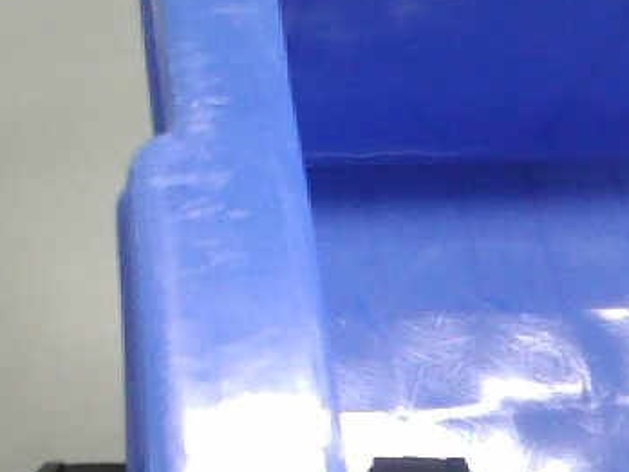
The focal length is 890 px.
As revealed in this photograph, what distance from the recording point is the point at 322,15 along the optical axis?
263 millimetres

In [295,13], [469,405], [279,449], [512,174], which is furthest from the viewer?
[512,174]

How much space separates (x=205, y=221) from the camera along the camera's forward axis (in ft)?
0.363

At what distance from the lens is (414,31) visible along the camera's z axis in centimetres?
27.6

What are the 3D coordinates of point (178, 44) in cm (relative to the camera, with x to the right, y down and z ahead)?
(-2.0, -2.8, 13.0)

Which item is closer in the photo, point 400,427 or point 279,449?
point 279,449

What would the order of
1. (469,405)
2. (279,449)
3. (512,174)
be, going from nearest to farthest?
(279,449) → (469,405) → (512,174)

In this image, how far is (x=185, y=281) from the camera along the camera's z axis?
10.6cm

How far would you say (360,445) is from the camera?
280mm

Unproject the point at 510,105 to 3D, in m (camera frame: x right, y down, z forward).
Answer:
(0.068, -0.045, 0.320)

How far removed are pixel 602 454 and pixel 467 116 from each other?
0.123 m

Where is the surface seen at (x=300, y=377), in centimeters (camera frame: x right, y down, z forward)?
(-0.2, 1.6, 10.1)

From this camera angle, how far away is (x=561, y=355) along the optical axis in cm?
31.2

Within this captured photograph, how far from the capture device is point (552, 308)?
319mm

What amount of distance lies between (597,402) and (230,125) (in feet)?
0.743

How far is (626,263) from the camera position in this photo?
334mm

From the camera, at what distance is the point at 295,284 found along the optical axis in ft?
0.353

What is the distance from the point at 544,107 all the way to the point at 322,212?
0.085 metres

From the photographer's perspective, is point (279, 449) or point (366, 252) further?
point (366, 252)

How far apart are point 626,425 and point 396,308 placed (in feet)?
0.277

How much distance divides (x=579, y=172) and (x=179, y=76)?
25.5 cm

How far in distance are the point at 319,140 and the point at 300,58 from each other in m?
0.046

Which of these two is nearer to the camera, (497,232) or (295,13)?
(295,13)
